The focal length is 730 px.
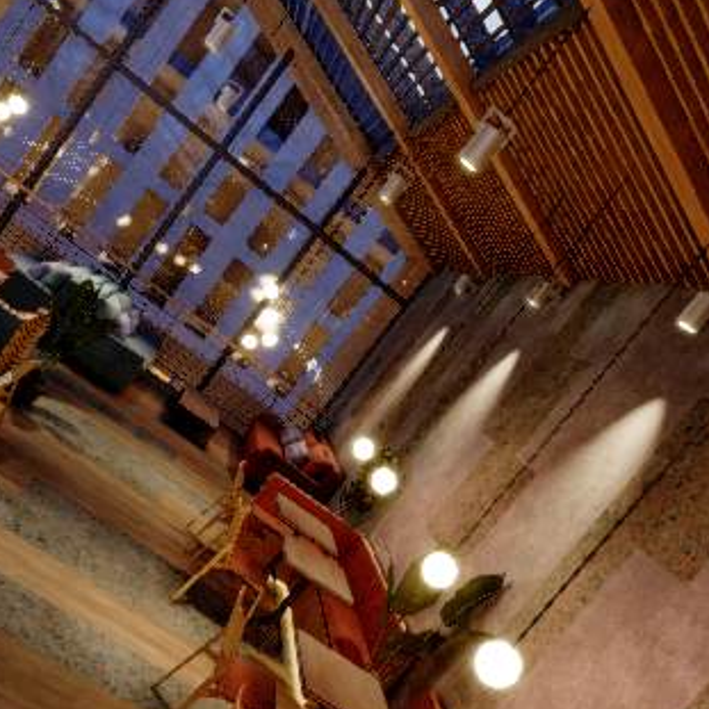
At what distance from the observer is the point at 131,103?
91.7ft

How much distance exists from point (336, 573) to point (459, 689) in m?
1.51

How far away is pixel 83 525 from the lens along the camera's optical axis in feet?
17.5

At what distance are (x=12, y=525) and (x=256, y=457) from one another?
16.0ft

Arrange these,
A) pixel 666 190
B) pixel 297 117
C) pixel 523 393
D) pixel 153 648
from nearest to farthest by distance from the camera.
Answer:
pixel 153 648, pixel 666 190, pixel 523 393, pixel 297 117

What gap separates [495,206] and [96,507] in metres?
5.31

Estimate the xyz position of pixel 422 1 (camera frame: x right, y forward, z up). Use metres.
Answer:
(0.60, 6.93, 3.07)

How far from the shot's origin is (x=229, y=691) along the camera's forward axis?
144 inches

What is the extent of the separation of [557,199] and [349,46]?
3.99m

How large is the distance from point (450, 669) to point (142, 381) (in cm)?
706

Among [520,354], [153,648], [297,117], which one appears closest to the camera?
[153,648]

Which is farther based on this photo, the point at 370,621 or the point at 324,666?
the point at 370,621

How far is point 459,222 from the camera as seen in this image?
9.95 metres

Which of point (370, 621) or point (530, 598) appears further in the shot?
point (370, 621)

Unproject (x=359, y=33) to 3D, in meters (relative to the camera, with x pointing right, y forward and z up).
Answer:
(0.05, 9.39, 3.80)

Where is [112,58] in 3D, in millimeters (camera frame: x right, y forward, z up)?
(-3702, 11796, 4422)

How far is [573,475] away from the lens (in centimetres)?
517

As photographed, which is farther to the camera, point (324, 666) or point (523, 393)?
point (523, 393)

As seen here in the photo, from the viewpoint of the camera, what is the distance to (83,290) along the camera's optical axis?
6439mm

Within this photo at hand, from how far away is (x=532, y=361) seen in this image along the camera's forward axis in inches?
279

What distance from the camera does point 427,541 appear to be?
6346 mm

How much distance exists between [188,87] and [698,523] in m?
27.6

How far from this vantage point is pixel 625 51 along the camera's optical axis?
178 inches
